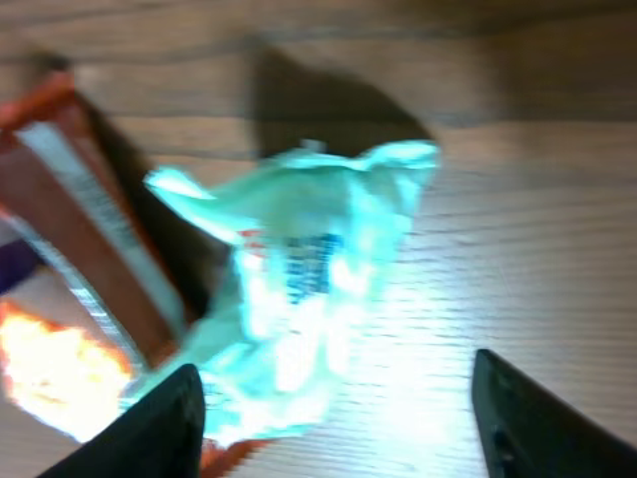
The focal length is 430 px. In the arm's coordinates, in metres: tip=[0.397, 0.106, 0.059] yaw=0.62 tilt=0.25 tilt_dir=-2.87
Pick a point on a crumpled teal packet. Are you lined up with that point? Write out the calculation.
Crumpled teal packet: at (304, 284)
Going straight down, the gripper lands at: (354, 312)
Offset right in the picture ≈ -0.014 m
Offset up in the picture ≈ 0.010 m
Picture right, in the arm's axes = (cos(yaw), sin(yaw)) = (cos(0.62), sin(0.62)) = (0.814, 0.581)
Picture up, in the arm's axes = (-sin(yaw), cos(yaw)) = (-0.581, 0.814)
Move = offset right × picture right + offset up × picture up = -0.014 × (0.814, 0.581) + 0.010 × (-0.581, 0.814) = (-0.017, 0.000) m
Target = tip + move = (0.397, 0.106) + (-0.017, 0.000) = (0.380, 0.106) m
Distance to move = √((-0.017)² + 0.000²) = 0.017 m
Lined up (within 0.02 m)? 0.017 < 0.02, so yes
